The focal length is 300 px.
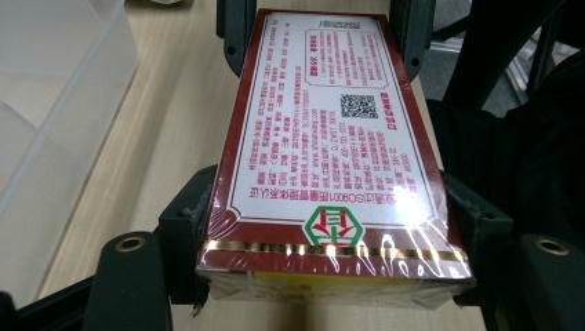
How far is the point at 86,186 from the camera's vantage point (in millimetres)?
166

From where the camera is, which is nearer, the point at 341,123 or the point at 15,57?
the point at 341,123

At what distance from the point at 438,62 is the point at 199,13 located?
3.811 feet

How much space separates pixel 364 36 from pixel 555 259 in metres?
0.09

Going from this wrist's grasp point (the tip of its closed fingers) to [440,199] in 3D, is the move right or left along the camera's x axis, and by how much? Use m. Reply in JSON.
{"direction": "right", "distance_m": 0.024}

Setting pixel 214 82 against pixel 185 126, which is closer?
pixel 185 126

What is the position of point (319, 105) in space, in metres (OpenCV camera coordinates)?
(0.009, -0.018, 0.091)

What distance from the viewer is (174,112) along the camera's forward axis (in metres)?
0.20

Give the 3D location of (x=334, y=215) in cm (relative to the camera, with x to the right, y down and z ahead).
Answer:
(1.0, 1.1, 6.6)

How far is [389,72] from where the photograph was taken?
0.335 feet

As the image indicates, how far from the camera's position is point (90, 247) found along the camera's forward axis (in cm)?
14.8

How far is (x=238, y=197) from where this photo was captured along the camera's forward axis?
0.07 meters

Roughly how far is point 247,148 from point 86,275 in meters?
0.12

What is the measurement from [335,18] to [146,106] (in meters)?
0.14

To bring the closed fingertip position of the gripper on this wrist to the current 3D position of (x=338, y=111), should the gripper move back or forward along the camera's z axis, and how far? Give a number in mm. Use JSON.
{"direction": "back", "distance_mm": 23}

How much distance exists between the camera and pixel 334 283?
62 mm

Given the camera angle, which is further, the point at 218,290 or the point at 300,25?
the point at 300,25

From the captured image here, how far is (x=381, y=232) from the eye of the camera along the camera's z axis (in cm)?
6.3

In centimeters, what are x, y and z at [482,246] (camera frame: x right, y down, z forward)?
(4.1, 1.7, 6.4)

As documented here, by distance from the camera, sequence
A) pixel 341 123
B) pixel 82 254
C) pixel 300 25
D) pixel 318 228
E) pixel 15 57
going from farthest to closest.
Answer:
pixel 15 57 > pixel 82 254 > pixel 300 25 > pixel 341 123 > pixel 318 228

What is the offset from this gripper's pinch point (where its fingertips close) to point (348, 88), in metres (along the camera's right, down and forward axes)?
(0.008, -0.031, -0.017)

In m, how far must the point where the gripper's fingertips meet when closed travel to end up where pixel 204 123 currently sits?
0.11

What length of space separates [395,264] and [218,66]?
20.7 centimetres

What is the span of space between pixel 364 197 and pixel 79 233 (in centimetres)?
15.2

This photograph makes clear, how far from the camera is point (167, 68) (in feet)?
0.73

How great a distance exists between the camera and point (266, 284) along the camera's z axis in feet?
0.21

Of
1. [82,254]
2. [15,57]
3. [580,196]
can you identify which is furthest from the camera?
[580,196]
